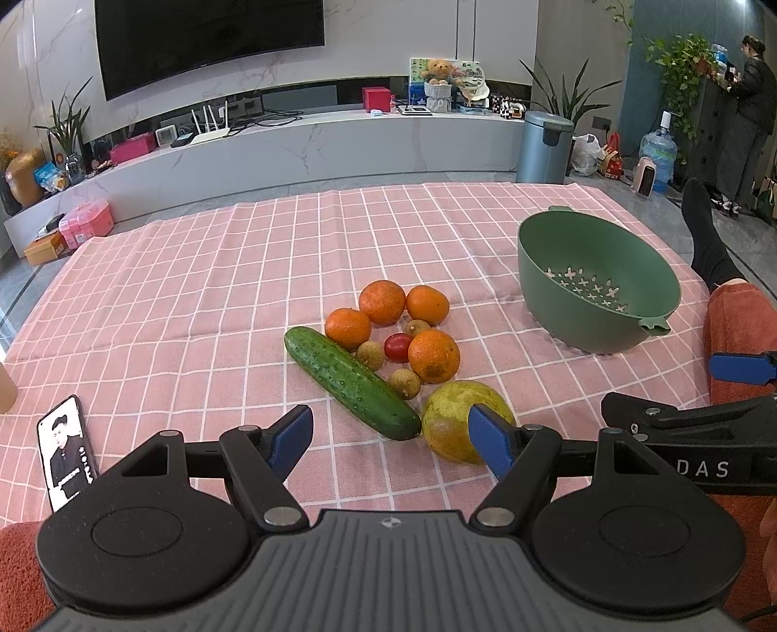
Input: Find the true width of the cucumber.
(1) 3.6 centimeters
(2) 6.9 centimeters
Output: (1) 3.6 centimeters
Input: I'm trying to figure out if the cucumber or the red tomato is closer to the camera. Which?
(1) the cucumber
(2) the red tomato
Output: (1) the cucumber
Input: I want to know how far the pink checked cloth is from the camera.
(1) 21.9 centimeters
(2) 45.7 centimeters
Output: (2) 45.7 centimeters
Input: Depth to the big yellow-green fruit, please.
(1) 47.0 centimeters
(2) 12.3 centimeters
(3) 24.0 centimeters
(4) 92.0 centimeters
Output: (3) 24.0 centimeters
